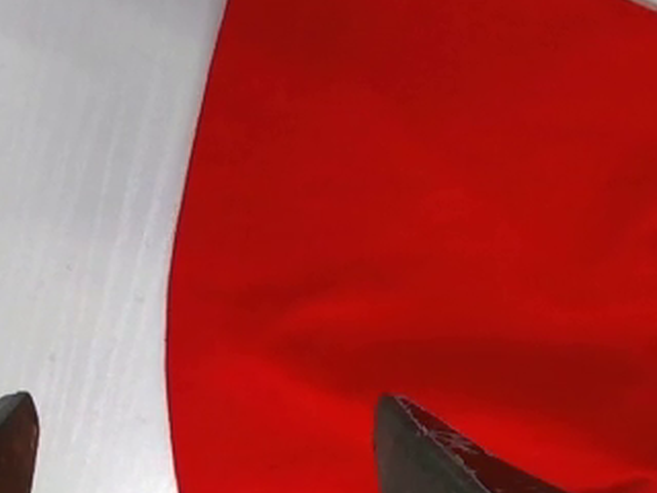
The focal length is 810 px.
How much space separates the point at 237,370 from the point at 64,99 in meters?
0.091

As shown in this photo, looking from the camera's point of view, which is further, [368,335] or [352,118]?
[368,335]

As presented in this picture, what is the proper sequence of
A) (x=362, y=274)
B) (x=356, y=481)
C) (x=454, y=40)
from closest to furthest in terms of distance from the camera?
(x=454, y=40) < (x=362, y=274) < (x=356, y=481)

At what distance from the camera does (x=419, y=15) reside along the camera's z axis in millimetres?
199

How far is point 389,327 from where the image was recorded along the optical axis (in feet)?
0.749

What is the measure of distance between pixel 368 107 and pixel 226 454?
0.375 ft

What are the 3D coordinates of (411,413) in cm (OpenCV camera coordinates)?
(1.3, 2.8, 13.3)

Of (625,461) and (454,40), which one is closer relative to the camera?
(454,40)

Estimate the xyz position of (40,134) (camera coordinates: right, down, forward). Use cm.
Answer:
(-7.9, -3.1, 21.5)

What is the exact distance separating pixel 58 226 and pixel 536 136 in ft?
0.426

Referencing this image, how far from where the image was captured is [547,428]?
0.233 m

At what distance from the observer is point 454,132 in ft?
0.685

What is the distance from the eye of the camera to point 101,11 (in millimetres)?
203

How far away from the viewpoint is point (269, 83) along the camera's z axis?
20.6 cm

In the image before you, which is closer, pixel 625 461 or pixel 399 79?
pixel 399 79

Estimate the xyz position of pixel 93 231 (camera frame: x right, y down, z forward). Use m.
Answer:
(-0.067, -0.005, 0.224)

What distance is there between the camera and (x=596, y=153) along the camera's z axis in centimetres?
20.8

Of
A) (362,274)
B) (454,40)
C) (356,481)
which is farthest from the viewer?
(356,481)

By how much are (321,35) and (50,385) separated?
0.440 ft

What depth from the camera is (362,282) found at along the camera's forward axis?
22.4 centimetres

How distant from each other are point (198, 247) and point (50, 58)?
6.4 cm

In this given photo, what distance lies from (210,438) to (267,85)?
0.358 feet

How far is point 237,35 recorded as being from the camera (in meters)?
0.203
